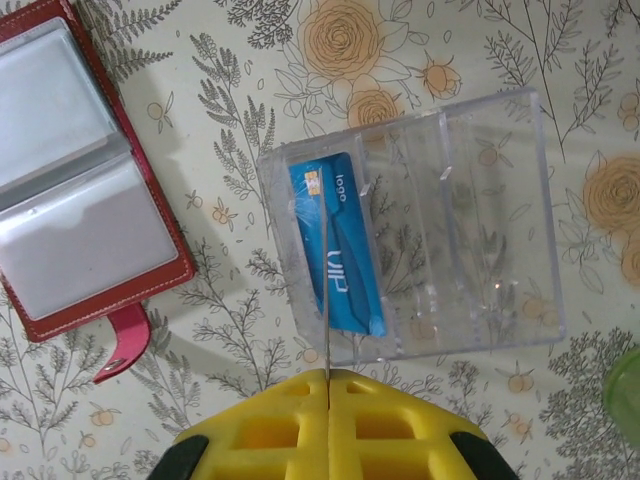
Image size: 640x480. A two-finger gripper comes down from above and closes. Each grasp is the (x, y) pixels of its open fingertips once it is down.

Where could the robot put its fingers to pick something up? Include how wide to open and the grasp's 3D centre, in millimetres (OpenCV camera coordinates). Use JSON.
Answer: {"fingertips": [[121, 326], [143, 370]], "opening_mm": 28, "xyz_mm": [-106, 61, 216]}

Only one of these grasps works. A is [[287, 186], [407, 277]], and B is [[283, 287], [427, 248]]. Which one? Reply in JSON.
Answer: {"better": "B", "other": "slips"}

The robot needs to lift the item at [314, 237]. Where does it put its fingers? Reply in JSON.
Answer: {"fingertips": [[301, 264], [401, 244]]}

